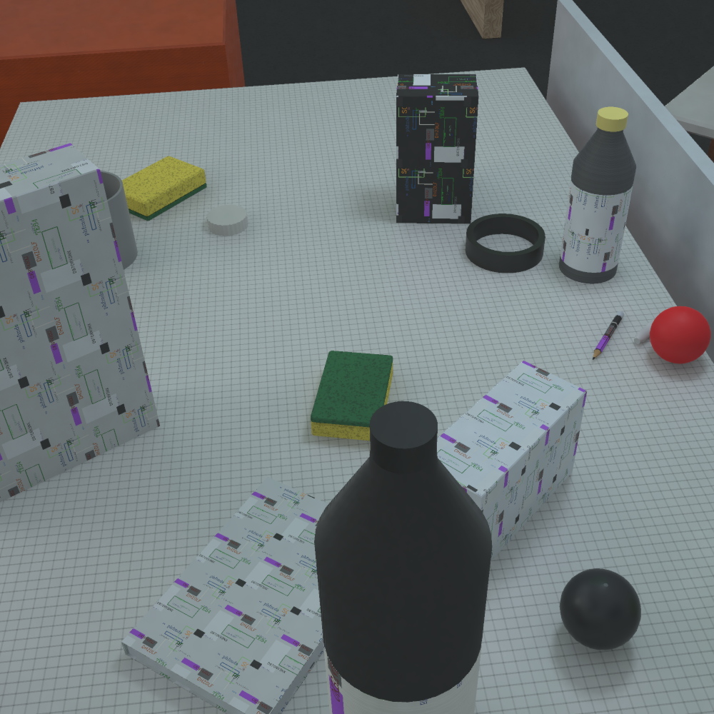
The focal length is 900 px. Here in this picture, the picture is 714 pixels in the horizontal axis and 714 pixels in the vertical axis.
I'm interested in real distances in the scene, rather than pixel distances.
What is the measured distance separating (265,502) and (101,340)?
0.635 ft

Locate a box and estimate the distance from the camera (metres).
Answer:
(435, 147), 1.044 metres

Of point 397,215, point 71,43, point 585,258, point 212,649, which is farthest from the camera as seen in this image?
point 71,43

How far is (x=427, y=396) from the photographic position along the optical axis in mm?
868

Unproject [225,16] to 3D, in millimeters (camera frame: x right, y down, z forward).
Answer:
(-254, -655, 1729)

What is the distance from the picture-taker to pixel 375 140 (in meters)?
1.288

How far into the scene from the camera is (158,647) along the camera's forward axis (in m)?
0.645

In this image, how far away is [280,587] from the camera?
68.2 cm

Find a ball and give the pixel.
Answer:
(680, 335)

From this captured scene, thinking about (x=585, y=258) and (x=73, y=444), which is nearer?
(x=73, y=444)

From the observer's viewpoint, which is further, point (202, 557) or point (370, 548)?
point (202, 557)

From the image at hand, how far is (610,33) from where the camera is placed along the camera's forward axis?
11.788ft

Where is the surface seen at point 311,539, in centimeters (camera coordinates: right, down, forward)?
(-3.6, 14.6, 71.7)

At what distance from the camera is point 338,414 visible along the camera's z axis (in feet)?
2.681

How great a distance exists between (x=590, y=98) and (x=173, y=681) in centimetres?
102.0

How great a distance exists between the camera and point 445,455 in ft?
2.208

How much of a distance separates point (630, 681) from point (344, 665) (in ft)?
0.893

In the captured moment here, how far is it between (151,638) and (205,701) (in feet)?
0.200

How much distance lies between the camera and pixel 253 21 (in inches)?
149.83
